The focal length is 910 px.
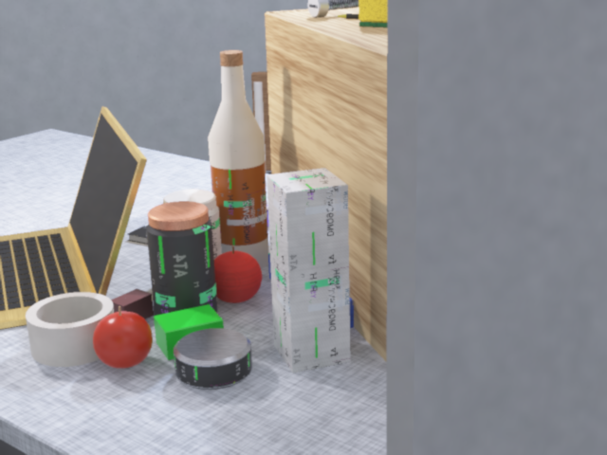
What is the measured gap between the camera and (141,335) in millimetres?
1005

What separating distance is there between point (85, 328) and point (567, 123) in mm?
598

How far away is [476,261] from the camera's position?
1.935ft

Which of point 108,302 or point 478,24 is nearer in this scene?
point 478,24

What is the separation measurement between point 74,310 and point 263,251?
0.293 metres

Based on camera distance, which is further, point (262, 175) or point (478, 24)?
point (262, 175)

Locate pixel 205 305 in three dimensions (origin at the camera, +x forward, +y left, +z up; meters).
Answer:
(1.090, 0.117, -0.093)

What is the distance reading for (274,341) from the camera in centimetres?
106.0

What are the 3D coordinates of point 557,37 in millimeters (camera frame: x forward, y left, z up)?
(620, -172, 129)

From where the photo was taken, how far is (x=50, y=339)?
1.023m

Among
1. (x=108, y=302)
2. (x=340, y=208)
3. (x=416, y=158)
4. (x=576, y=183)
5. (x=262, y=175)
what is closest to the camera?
(x=416, y=158)

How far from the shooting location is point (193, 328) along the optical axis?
104.0cm

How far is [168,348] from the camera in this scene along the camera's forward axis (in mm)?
1034

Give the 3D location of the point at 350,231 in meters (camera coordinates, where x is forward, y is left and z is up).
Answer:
(1.072, -0.055, -0.005)

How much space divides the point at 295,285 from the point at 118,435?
0.774 feet

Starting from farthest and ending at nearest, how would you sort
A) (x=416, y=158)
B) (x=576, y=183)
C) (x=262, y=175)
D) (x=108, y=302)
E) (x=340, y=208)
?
(x=262, y=175) → (x=108, y=302) → (x=340, y=208) → (x=576, y=183) → (x=416, y=158)

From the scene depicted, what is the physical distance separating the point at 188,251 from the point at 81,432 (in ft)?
0.859

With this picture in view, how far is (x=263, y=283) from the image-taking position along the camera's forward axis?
1.239 meters

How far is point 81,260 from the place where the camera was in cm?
130.2

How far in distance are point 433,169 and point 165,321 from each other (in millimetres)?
594

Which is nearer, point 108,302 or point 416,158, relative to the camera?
point 416,158

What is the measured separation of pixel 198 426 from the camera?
90.9 centimetres

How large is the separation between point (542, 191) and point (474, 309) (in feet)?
0.359
